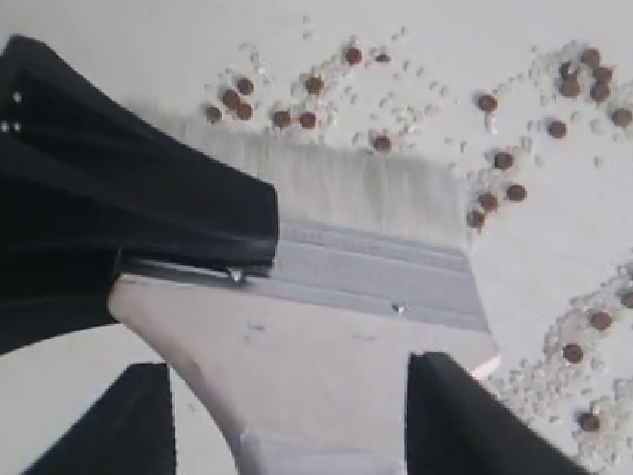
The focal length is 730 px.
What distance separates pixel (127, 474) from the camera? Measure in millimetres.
87
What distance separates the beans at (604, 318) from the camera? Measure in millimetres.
311
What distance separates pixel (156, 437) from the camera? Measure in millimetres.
99
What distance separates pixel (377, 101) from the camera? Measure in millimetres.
327
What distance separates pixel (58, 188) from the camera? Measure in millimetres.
154
